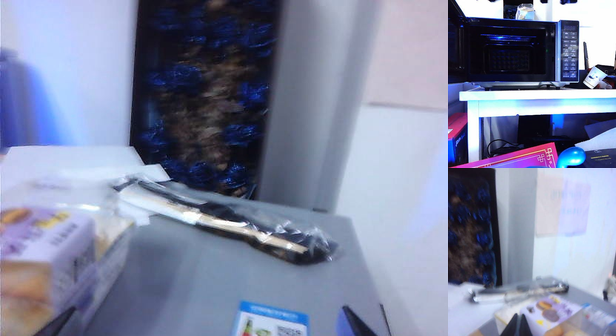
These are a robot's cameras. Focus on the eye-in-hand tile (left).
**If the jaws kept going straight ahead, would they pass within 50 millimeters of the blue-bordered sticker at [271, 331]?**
no

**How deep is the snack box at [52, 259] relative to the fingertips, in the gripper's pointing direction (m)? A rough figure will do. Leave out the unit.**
0.04

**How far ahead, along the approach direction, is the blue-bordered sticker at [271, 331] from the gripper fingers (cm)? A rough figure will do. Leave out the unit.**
7

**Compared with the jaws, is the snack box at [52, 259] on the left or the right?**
left

